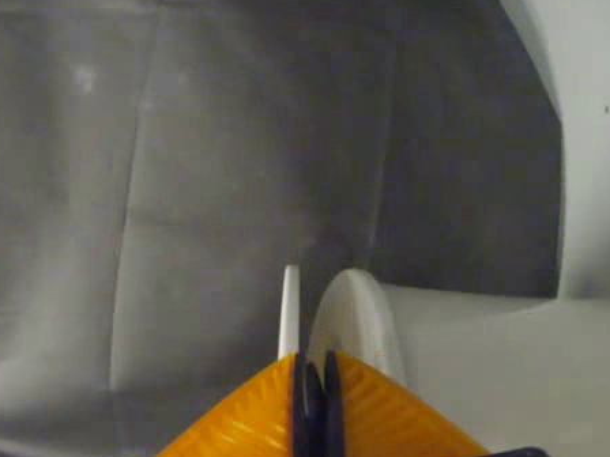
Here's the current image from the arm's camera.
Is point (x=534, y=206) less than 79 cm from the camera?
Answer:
yep
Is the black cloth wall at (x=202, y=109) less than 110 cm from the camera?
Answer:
yep
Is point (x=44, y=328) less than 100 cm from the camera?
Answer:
yep
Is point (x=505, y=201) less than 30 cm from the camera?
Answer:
nope
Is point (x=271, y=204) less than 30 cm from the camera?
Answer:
nope
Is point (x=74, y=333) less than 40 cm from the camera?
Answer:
nope
